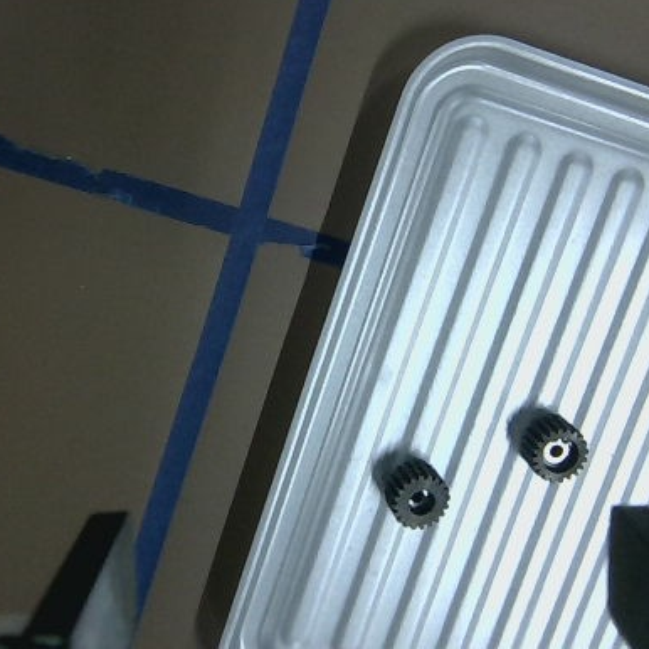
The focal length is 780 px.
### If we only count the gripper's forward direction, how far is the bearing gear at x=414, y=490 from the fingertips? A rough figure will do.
11 centimeters

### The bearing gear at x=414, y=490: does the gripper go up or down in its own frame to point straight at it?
down

